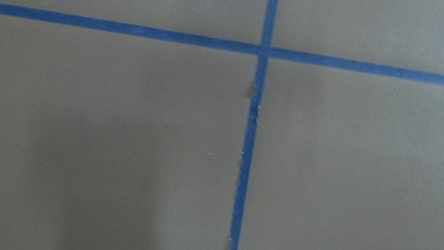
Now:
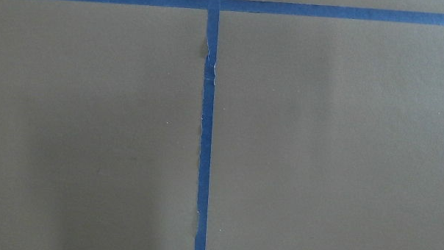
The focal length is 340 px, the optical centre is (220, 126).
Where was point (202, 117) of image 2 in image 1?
[243, 151]
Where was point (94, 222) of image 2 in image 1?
[134, 240]
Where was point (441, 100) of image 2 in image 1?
out of view
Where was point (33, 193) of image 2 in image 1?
[80, 208]
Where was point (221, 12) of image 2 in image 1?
[270, 59]
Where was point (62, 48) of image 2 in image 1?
[122, 77]
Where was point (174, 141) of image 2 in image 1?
[215, 171]
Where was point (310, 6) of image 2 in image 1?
[349, 61]
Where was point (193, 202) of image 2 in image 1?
[227, 229]
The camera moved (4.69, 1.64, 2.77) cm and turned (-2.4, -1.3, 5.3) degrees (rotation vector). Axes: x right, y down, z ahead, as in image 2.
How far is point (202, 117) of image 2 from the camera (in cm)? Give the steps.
Match in image 1: (243, 151)
Lens distortion: small
Without the rotation = (243, 151) rotated by (2.4, 1.3, -5.3) degrees = (252, 134)
Shift in x = 252 − 202 = 50 px
Pixels from centre = 252 − 220 = 32 px
Depth = (focal length × move right − pixels from centre × move ahead) ÷ shift = (340 × 4.69 − 32 × 2.77) ÷ 50 = (1594.6 − 88.64) ÷ 50 = 1505.96 ÷ 50 = 30.1 cm
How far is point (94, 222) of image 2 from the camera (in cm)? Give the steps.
Match in image 1: (134, 240)
Lens distortion: small
Without the rotation = (134, 240) rotated by (2.4, 1.3, -5.3) degrees = (153, 231)
Shift in x = 153 − 94 = 59 px
Pixels from centre = 153 − 220 = -67 px
Depth = (focal length × move right − pixels from centre × move ahead) ÷ shift = (340 × 4.69 − (-67) × 2.77) ÷ 59 = (1594.6 − (-185.59)) ÷ 59 = 1780.19 ÷ 59 = 30.2 cm
